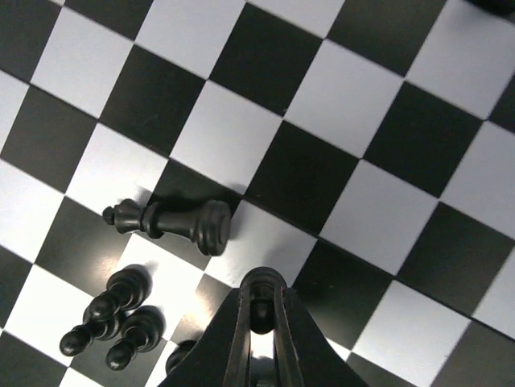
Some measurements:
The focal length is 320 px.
What's the actual width across the black pawn at x=143, y=326? 0.013 m
Please estimate the real-world length of the black pawn at x=143, y=326, taking its longest visible dimension. 0.026 m
What is the true 3D distance from the small pawn at x=83, y=334 to the chessboard at x=349, y=124? 0.117 m
Depth reading at the chessboard? 0.112 m
